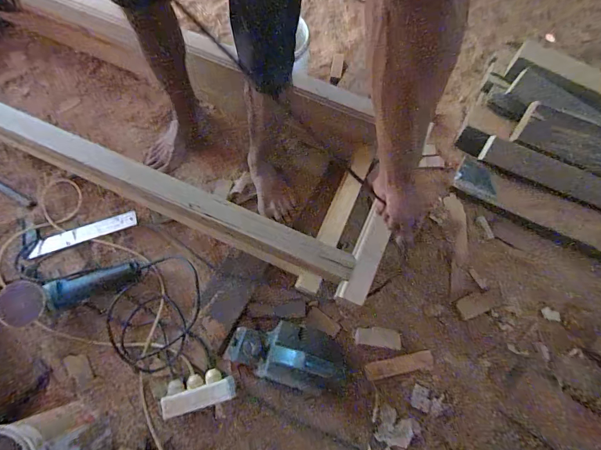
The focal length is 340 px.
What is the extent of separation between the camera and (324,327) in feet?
2.802

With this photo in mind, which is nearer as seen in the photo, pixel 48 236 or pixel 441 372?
pixel 441 372

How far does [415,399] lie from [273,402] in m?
0.346

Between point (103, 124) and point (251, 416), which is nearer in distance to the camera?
point (251, 416)

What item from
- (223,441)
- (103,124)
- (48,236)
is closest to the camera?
(223,441)

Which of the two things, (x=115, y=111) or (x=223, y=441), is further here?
(x=115, y=111)

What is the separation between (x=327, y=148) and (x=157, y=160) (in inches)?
20.18

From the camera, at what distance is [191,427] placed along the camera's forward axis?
2.541 ft

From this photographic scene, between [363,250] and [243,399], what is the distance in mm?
479

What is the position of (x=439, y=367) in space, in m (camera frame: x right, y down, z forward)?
(0.348, 0.355, 0.836)

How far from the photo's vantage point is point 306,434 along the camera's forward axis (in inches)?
31.29

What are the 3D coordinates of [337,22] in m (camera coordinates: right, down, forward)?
(0.132, -0.728, 1.206)

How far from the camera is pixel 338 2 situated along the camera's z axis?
1.224 m

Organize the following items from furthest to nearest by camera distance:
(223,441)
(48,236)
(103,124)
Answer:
(103,124), (48,236), (223,441)

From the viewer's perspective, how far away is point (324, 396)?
811 mm

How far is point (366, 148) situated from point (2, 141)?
1.036 meters

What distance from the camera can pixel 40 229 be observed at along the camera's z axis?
0.935 metres

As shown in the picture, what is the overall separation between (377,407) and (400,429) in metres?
0.073

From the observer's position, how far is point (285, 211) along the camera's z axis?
0.884 metres

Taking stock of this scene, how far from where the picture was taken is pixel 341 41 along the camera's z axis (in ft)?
3.860

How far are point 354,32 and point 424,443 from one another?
49.27 inches

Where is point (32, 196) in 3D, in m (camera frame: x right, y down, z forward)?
(-0.756, -0.080, 0.959)

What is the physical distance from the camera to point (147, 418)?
764mm
